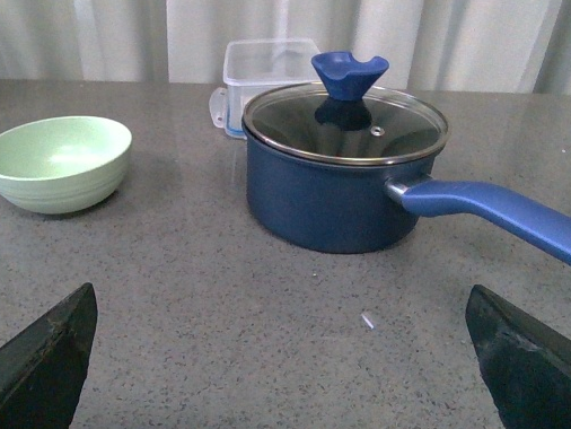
In this picture, how far from the camera is the green bowl @ column 53, row 166?

~18.6 in

left or right of the jaws: the green bowl @ column 53, row 166

left

How distant is the pot handle @ column 537, row 224 from the gripper fingertips?

~8.3 in

